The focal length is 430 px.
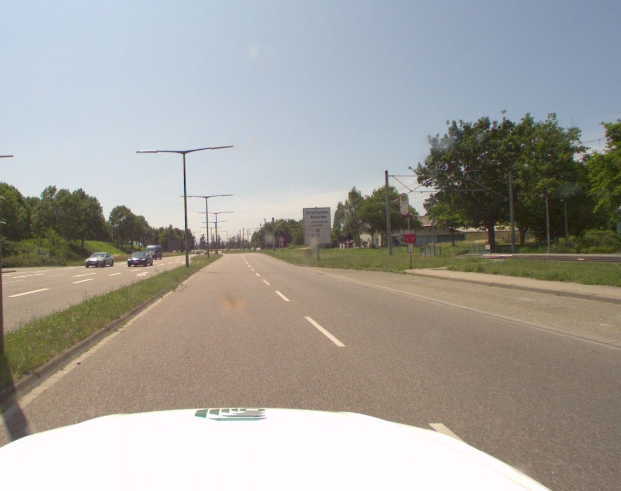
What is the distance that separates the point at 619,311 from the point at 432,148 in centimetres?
3950

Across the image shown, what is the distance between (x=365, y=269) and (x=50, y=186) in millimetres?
54536

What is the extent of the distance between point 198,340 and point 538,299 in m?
9.38

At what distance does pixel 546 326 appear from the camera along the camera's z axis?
9.12m

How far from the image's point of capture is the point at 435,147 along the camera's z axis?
48.1 metres

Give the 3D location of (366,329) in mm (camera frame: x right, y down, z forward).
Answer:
(924, 1550, 8431)

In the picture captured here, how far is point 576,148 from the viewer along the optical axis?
39.5 m

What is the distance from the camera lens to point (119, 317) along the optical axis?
28.2ft

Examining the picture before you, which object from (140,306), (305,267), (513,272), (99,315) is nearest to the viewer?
(99,315)

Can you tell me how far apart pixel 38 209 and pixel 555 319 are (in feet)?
220

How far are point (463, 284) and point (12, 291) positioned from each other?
55.8 feet

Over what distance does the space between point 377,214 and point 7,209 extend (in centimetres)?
6110

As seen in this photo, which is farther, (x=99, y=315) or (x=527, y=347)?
(x=99, y=315)

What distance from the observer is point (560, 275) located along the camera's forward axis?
15977 millimetres

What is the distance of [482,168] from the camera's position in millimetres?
43745

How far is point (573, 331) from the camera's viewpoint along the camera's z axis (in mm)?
8580

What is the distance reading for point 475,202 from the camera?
1868 inches

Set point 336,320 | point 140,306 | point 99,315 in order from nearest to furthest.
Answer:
point 99,315 < point 336,320 < point 140,306

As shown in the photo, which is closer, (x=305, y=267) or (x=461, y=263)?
(x=461, y=263)

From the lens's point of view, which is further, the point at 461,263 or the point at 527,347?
the point at 461,263

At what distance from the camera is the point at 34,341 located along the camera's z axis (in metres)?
5.46

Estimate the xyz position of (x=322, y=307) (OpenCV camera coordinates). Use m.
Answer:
(0.17, 1.59, 11.45)

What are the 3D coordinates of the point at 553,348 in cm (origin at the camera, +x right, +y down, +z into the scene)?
(343, 150, 719)
